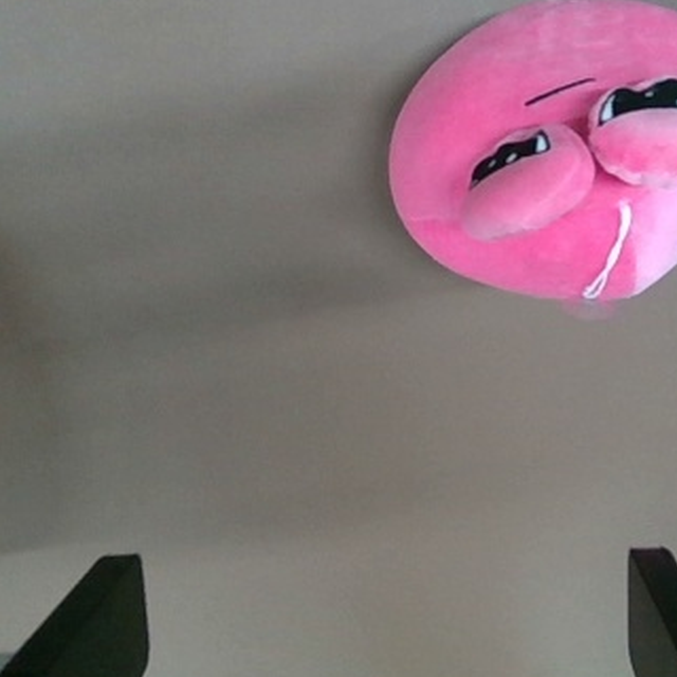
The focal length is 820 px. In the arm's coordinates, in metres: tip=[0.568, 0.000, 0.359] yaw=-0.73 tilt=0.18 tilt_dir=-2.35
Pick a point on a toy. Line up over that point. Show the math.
Toy: pixel (572, 142)
Where the gripper would land: (421, 227)
Offset right in the image ≈ 0.065 m
Offset up in the image ≈ 0.055 m
Image right, in the arm's axes = (cos(yaw), sin(yaw)) = (cos(-0.73), sin(-0.73)) = (0.745, -0.667)
Image up, in the arm's axes = (-sin(yaw), cos(yaw)) = (0.667, 0.745)
Move = offset right * image right + offset up * image up = 0.065 * (0.745, -0.667) + 0.055 * (0.667, 0.745) = (0.085, -0.002) m
Target = tip + move = (0.568, 0.000) + (0.085, -0.002) = (0.653, -0.002) m
Distance to move = sqrt(0.085^2 + (-0.002)^2) = 0.085 m
Lined up already (within 0.02 m)? 0.085 >= 0.02, so no
